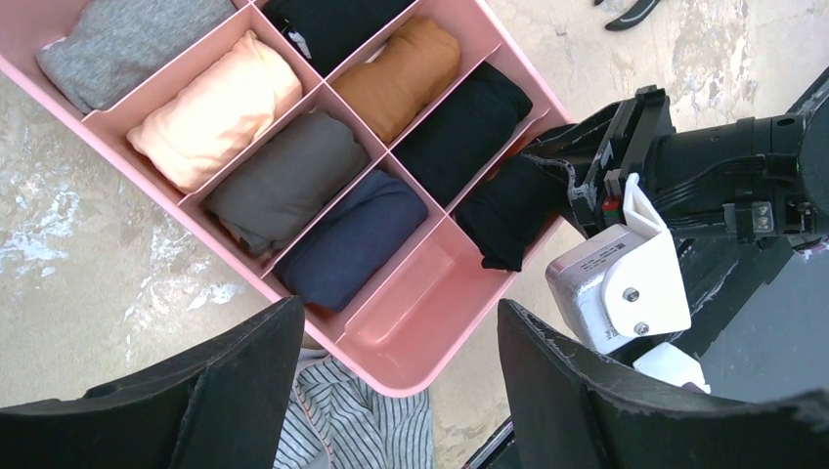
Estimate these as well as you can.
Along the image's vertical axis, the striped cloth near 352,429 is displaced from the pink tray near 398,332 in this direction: down.
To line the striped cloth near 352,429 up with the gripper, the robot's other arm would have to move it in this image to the right.
